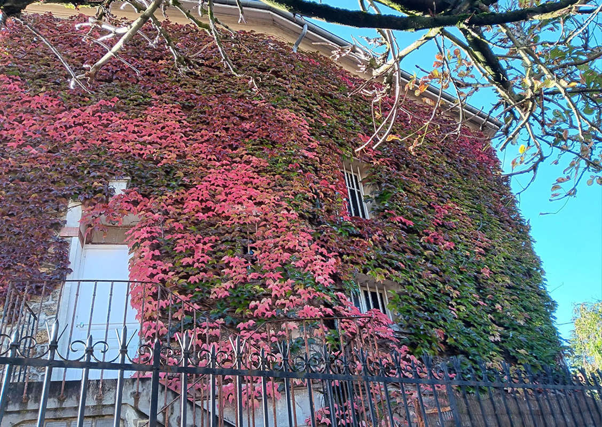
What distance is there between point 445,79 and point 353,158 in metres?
4.36

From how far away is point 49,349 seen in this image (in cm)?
229

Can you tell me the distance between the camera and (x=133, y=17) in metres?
8.93

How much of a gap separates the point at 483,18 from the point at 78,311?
221 inches

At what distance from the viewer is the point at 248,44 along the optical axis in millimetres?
9094

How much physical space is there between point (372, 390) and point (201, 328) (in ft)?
7.25

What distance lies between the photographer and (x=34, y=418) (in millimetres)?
3961

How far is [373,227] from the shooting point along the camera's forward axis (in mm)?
7625

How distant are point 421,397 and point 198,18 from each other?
28.8ft

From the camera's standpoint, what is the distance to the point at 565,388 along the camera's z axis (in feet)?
12.2

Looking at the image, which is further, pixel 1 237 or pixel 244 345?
pixel 1 237

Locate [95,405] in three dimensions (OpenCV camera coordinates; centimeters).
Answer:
(-193, 181, 411)

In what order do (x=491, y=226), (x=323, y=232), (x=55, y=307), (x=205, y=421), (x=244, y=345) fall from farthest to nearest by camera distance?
(x=491, y=226) → (x=323, y=232) → (x=55, y=307) → (x=205, y=421) → (x=244, y=345)

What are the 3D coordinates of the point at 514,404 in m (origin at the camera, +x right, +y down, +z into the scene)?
(1.58, 1.42, 3.24)

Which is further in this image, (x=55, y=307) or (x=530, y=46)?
(x=55, y=307)

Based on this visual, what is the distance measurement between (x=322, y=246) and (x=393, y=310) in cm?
160

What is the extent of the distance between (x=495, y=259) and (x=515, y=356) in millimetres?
2133

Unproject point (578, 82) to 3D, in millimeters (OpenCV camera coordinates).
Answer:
(2472, -1169, 3896)

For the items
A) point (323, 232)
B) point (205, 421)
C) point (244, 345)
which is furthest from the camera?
point (323, 232)

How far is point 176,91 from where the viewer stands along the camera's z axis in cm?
771

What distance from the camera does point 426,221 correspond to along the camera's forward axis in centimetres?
859

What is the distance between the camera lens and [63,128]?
6730 mm

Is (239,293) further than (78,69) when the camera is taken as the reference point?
No
